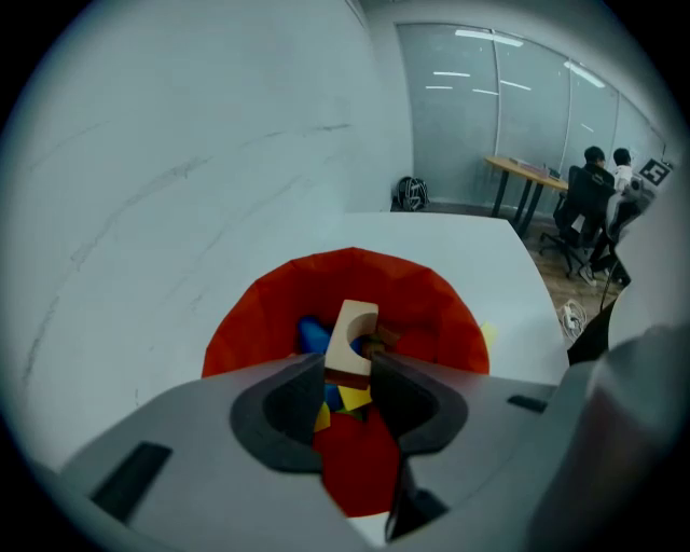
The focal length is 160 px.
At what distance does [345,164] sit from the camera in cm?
56.2

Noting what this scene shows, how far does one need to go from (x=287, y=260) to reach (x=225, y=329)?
0.800 ft

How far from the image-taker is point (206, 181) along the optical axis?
155 mm

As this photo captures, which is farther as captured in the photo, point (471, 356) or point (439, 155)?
point (439, 155)

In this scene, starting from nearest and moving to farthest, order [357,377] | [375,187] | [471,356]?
[471,356]
[357,377]
[375,187]

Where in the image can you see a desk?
(526, 170)

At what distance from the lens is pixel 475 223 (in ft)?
1.376

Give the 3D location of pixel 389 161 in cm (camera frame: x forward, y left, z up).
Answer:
(143.4, -45.2, 116.3)

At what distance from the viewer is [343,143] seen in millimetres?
518

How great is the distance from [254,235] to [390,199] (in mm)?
2058

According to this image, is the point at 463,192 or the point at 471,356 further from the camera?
the point at 463,192

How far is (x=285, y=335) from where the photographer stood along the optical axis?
0.160m

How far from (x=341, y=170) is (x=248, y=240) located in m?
0.462

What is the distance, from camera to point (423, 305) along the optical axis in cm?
11.0

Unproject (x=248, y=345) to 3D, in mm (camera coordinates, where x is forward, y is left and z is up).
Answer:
(116, 79, -58)

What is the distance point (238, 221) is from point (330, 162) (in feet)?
1.253

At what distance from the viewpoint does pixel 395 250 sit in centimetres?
40.3

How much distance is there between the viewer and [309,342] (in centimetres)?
16.6

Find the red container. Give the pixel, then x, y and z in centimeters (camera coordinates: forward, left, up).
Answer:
(431, 312), at (10.4, -6.0, -2.6)

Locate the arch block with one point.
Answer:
(352,336)
